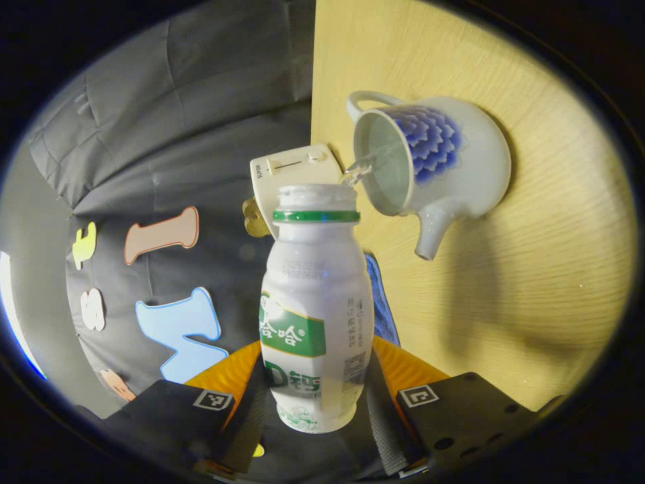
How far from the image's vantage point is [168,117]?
1.523ft

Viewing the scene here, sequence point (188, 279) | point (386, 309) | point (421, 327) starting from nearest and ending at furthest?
point (421, 327) → point (386, 309) → point (188, 279)

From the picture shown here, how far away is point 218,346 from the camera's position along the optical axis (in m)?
0.47

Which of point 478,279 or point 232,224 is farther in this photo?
point 232,224

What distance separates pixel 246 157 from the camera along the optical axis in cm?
60.4

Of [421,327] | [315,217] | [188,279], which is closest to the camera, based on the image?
[315,217]

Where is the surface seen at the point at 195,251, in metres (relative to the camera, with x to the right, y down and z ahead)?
(-0.349, 0.027, 0.520)

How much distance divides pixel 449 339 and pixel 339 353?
218 millimetres

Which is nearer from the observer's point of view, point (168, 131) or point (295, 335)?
point (295, 335)

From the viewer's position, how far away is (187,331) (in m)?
0.46

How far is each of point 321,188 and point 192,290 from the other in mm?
569

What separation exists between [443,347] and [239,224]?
551mm

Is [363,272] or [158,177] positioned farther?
[158,177]

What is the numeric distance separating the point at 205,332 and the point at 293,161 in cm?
52.7

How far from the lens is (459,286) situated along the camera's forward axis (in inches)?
7.67

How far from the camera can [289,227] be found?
3.36 inches

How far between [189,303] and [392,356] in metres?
0.56

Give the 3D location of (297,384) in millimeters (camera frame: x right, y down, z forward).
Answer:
(-11, 82, 85)

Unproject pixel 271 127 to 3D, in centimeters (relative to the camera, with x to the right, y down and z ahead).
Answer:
(-16.5, -44.0, 61.4)

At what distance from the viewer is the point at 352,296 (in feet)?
0.28

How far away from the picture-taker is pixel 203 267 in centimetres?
51.4

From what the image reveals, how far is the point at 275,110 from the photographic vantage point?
59.1cm

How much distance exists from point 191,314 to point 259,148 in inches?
23.87
